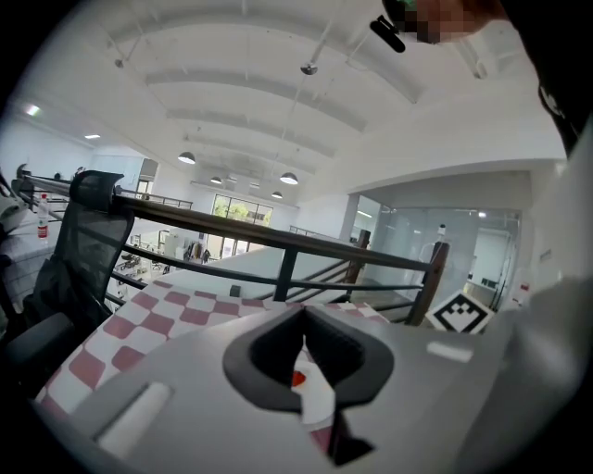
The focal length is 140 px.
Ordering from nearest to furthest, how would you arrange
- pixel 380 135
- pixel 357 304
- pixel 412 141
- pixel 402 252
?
pixel 357 304 → pixel 412 141 → pixel 380 135 → pixel 402 252

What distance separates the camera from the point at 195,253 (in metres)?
4.804

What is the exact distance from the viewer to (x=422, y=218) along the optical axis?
2.990m

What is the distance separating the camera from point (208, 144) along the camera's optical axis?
3.586 meters

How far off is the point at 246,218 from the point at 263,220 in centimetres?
67.5

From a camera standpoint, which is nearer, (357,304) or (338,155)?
(357,304)

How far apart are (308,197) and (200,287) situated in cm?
457.5

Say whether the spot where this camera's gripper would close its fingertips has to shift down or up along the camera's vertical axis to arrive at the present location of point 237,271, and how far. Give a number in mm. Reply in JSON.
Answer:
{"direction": "down", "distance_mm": 102}

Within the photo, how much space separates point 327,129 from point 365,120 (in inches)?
36.38

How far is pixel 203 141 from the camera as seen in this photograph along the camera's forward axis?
137.09 inches

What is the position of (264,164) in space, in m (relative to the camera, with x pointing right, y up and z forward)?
(-1.273, 2.673, 4.698)

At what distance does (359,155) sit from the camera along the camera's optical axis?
279.6 cm

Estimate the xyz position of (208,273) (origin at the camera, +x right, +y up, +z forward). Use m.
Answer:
(-0.385, -0.154, 0.519)

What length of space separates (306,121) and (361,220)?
3.111m

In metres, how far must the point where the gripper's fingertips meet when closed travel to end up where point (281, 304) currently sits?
0.477

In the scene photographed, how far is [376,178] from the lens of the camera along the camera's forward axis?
7.360ft

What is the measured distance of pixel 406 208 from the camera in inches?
136.64

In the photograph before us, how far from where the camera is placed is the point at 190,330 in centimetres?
26.8

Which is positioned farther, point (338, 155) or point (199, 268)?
point (338, 155)

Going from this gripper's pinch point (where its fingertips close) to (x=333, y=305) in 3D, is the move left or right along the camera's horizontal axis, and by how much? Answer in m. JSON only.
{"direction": "right", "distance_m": 0.149}

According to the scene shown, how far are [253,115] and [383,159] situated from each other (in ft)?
10.656

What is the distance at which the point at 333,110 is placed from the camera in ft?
7.693

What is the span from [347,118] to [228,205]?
15.503ft

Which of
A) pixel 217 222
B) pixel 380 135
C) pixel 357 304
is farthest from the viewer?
pixel 380 135

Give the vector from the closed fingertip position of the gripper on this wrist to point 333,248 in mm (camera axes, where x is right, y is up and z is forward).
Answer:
(153, -1, 545)

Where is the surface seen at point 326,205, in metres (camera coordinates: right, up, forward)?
(0.841, 0.965, 4.212)

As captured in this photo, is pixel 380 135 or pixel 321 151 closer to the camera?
pixel 380 135
